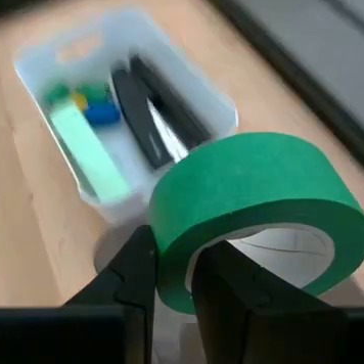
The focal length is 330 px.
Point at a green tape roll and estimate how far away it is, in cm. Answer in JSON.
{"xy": [259, 210], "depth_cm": 7.9}
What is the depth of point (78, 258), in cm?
30.4
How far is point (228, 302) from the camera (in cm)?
6.7
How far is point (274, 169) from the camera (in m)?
0.08
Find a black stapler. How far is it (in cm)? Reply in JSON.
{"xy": [157, 108], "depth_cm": 33.6}
